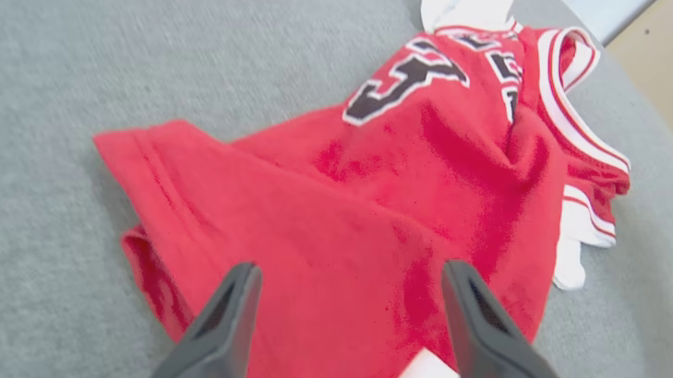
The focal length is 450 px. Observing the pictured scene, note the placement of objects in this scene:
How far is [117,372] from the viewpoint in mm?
140

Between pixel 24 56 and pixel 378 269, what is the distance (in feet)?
0.534

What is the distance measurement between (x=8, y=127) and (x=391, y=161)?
0.483ft

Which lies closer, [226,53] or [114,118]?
[114,118]

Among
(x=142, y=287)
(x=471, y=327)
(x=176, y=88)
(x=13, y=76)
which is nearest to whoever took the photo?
(x=471, y=327)

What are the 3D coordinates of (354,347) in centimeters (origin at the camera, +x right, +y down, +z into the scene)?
(0.6, 5.5, 15.6)

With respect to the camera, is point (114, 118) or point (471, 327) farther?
point (114, 118)

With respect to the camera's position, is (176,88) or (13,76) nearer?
(13,76)

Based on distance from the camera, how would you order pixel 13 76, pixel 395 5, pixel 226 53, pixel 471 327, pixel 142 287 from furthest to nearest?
pixel 395 5, pixel 226 53, pixel 13 76, pixel 142 287, pixel 471 327

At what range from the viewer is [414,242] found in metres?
0.173

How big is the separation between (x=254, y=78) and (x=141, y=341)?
0.138 metres

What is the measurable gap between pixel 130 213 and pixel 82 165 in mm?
25

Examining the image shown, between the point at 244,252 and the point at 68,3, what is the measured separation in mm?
149

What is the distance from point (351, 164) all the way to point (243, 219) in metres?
0.057

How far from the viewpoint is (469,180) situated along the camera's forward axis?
21.0 cm

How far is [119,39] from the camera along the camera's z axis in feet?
0.687

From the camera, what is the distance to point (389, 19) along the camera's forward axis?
335 mm

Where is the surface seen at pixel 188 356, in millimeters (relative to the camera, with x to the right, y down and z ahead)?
(-25, 28, 76)

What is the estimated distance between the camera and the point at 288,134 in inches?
7.88

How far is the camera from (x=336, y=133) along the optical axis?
8.04 inches

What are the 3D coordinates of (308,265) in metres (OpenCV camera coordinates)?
(-0.010, 0.027, 0.162)

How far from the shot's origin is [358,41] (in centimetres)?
29.7

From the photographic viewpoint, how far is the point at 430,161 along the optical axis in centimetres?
20.8
